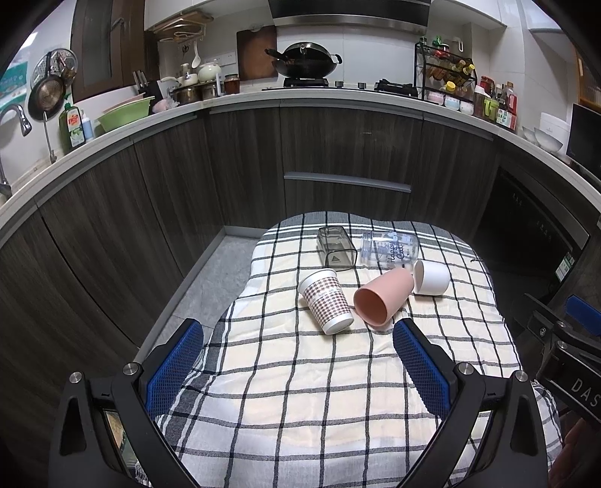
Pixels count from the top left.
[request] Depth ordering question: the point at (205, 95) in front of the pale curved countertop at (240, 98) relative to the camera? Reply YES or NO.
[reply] NO.
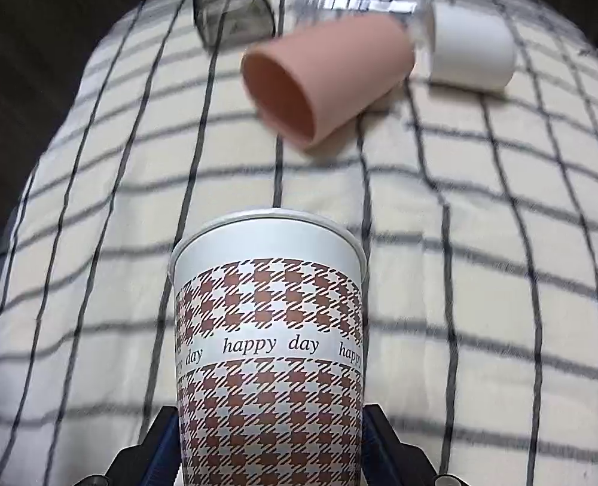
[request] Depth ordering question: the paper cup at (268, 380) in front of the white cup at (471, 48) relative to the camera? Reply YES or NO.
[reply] YES.
